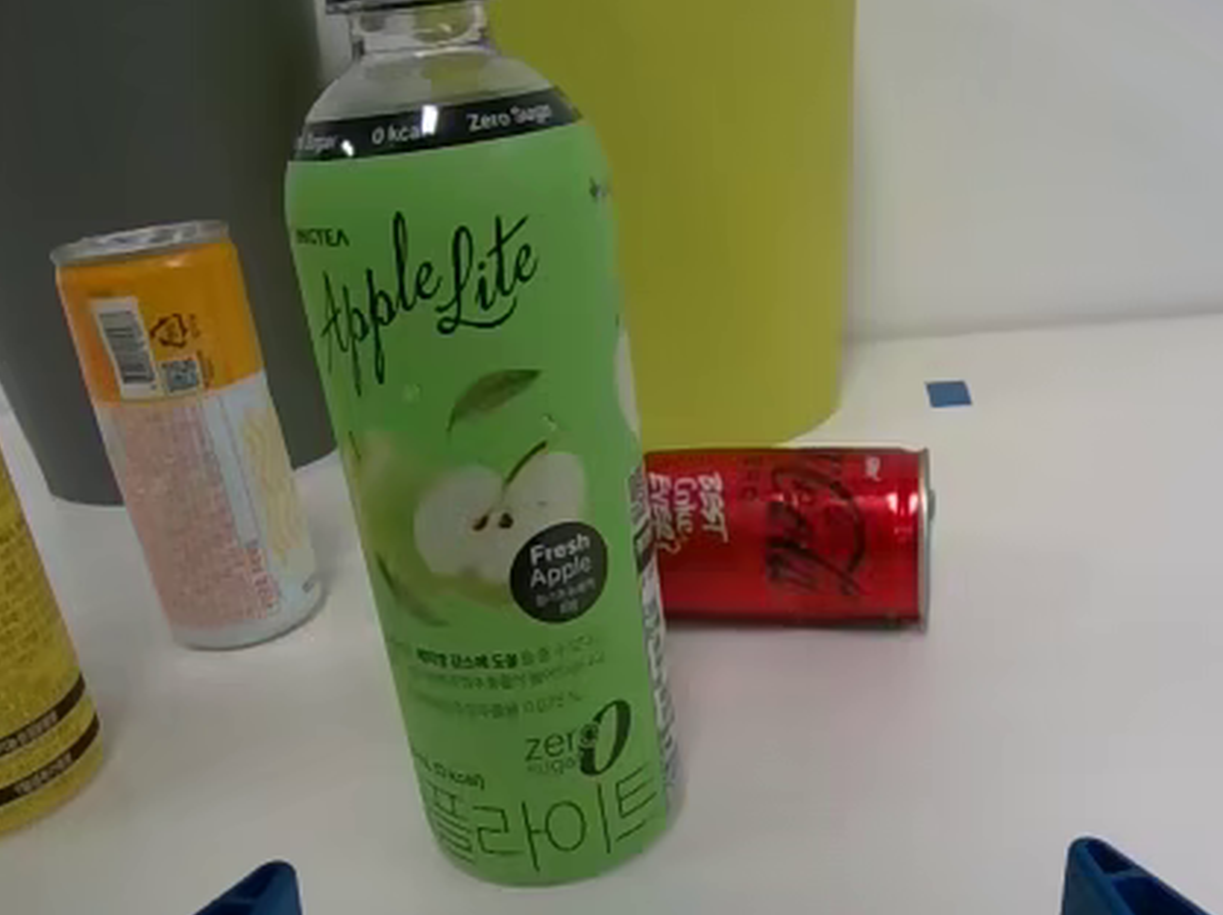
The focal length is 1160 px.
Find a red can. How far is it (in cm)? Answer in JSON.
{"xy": [784, 538], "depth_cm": 34.2}
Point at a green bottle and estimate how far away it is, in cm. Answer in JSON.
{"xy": [485, 464], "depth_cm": 21.9}
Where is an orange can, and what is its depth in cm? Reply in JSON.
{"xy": [189, 432], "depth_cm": 35.5}
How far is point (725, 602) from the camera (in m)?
0.358
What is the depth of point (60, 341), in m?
0.499
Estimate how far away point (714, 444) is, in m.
0.512
